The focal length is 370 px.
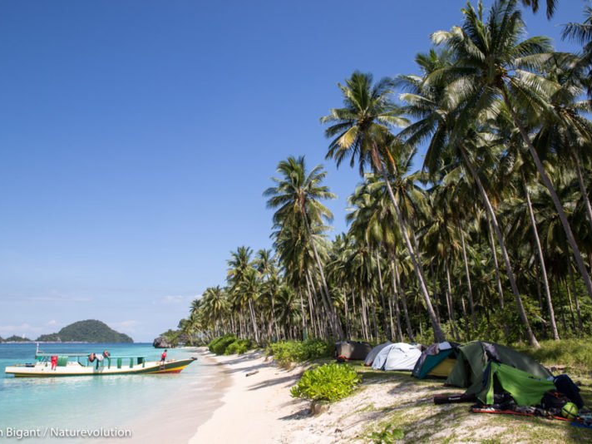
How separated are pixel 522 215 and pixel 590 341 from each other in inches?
458

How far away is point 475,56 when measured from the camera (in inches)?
612

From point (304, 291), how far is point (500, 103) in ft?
135

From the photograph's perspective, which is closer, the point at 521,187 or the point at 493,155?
the point at 493,155

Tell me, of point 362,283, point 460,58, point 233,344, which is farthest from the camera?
point 233,344

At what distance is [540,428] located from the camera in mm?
6579

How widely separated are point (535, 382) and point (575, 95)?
43.0ft

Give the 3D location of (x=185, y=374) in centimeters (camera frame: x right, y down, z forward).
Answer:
(-1048, 1441, 3458)

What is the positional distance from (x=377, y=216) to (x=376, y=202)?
1.94 m

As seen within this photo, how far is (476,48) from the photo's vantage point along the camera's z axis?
1541cm

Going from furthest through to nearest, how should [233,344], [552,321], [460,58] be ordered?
[233,344] > [552,321] > [460,58]

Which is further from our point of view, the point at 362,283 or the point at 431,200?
the point at 362,283

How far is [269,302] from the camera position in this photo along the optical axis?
5723cm

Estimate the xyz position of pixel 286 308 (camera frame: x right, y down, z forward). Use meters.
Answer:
(-1.41, 12.62, 54.01)

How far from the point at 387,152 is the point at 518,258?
1902 centimetres

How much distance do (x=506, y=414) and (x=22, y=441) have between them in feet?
51.6

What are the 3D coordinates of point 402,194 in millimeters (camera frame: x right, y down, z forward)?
(7183, -1871, 24983)

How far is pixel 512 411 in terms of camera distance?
7.49 meters

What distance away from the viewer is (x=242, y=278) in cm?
5583

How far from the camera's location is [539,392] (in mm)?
7903

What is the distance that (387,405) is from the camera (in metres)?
10.3

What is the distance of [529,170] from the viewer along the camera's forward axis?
2085 cm

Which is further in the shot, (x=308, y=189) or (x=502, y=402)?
(x=308, y=189)
